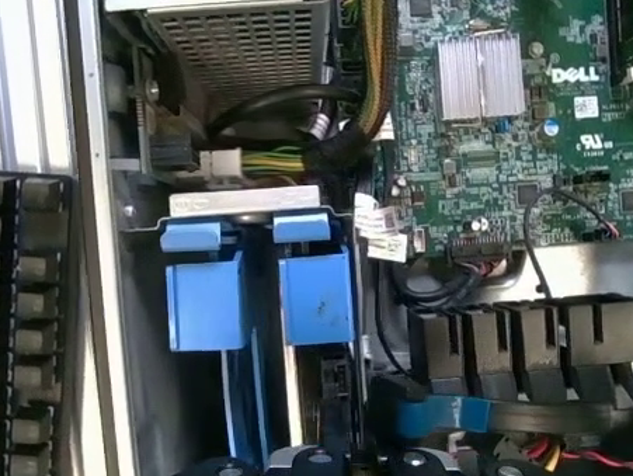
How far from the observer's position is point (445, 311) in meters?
0.247

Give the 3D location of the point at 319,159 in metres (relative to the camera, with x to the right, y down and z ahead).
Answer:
(0.001, -0.033, 0.234)

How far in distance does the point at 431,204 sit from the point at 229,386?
0.163 m

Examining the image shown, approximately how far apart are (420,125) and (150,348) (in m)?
0.194

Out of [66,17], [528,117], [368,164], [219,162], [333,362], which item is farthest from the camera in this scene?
[528,117]

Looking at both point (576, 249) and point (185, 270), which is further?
point (576, 249)

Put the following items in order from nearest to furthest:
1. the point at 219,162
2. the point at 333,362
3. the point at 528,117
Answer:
the point at 333,362, the point at 219,162, the point at 528,117

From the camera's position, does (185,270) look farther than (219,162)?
No

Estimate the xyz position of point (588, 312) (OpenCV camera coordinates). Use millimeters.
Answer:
(114, 31, 231)

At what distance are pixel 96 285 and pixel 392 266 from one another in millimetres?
184

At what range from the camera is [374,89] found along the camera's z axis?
0.226 m

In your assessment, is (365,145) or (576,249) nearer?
(365,145)

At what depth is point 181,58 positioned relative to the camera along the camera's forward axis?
19.4 centimetres

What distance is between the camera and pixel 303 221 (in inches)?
6.32

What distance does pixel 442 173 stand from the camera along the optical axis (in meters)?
0.304

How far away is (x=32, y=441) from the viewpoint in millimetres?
287

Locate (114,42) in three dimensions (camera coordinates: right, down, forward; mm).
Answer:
(-60, -58, 164)

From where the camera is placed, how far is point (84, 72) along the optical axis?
151 mm

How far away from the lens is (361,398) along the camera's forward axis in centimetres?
17.4

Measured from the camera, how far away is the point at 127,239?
160 mm

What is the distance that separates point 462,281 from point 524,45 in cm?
13.4

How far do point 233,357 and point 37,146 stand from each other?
0.693 ft

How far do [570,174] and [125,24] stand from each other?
245 mm
